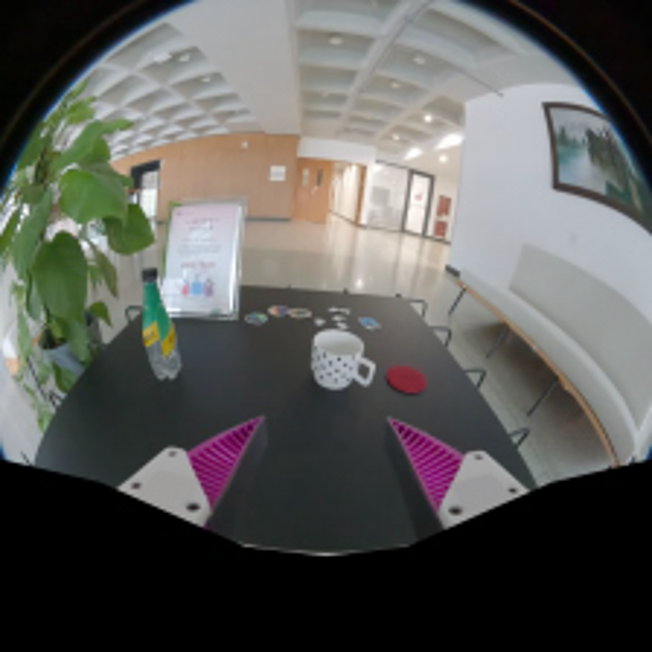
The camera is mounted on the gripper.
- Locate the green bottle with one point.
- column 161, row 330
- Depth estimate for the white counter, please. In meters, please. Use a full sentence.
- I can't spot any white counter.
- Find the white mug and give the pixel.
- column 342, row 359
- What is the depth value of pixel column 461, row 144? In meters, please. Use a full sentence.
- The depth at pixel column 461, row 144 is 3.60 m.
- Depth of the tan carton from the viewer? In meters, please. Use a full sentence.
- I don't see any tan carton in this image.
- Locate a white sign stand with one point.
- column 202, row 257
